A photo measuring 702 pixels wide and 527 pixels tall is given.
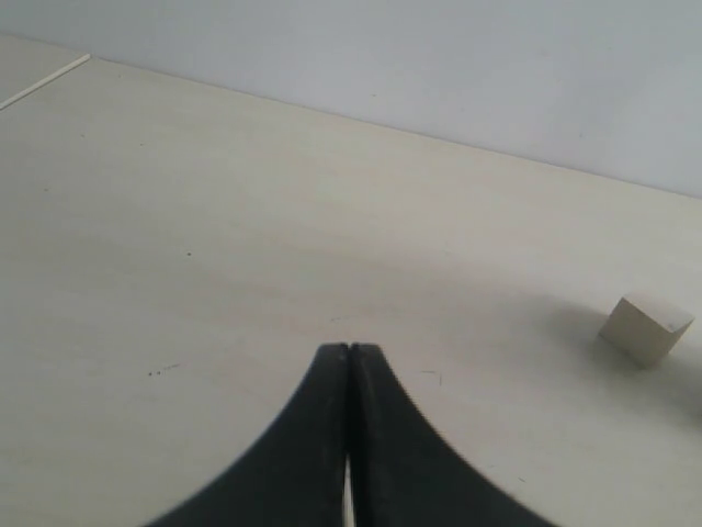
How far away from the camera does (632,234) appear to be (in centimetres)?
56.2

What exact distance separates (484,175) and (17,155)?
1.528 ft

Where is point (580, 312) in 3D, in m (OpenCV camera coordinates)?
(0.188, 0.059, 0.442)

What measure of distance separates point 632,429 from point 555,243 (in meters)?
0.207

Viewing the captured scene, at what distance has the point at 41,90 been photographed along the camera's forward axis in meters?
0.588

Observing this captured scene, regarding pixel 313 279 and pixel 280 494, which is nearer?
pixel 280 494

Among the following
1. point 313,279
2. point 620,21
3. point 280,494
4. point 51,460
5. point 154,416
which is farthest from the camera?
point 620,21

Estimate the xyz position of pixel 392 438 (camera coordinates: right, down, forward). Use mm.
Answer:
(6, 29, 79)

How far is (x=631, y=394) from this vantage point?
0.378 metres

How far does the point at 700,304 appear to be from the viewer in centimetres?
48.2

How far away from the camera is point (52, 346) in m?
0.326

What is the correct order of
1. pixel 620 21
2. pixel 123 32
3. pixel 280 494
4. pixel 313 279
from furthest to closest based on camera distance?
1. pixel 123 32
2. pixel 620 21
3. pixel 313 279
4. pixel 280 494

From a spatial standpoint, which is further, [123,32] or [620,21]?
[123,32]

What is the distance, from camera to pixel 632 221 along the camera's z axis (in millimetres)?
586

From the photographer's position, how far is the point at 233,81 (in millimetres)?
676

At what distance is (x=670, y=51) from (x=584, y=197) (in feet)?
0.561

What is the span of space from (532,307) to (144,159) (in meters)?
0.373

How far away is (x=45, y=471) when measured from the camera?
267 mm

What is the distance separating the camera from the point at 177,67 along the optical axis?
679mm

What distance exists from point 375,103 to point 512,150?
0.179m

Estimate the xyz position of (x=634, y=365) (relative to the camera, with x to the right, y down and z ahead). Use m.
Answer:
(0.211, 0.093, 0.404)

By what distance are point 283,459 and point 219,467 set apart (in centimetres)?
23.8

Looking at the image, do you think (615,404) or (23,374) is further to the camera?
(615,404)
